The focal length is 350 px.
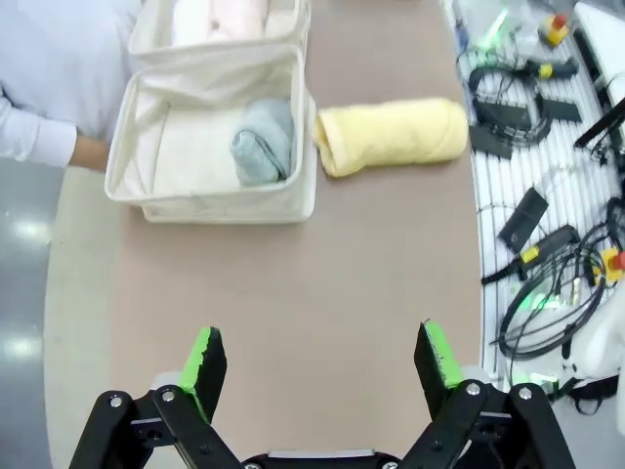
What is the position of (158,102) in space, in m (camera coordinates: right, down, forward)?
(-0.258, -0.231, 0.530)

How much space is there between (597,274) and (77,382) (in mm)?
1953

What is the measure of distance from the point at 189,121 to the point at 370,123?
0.312 meters

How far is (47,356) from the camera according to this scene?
52.33 inches

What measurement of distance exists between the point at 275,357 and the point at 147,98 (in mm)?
461

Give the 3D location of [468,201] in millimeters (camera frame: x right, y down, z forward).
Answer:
(252, -59, 526)

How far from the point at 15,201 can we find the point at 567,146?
2564mm

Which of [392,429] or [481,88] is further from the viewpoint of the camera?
[481,88]

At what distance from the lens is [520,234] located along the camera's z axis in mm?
640

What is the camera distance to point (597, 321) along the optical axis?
375 millimetres

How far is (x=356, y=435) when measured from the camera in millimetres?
464

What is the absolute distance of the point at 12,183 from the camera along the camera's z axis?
1609mm

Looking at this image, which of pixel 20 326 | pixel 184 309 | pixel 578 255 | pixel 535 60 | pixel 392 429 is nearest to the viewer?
pixel 392 429

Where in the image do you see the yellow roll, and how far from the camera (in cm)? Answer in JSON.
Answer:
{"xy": [395, 134], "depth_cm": 48.1}

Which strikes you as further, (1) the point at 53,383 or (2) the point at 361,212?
(1) the point at 53,383

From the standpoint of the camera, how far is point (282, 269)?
0.521m

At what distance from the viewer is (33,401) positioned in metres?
1.322

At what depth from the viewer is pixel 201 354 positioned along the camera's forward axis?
120mm
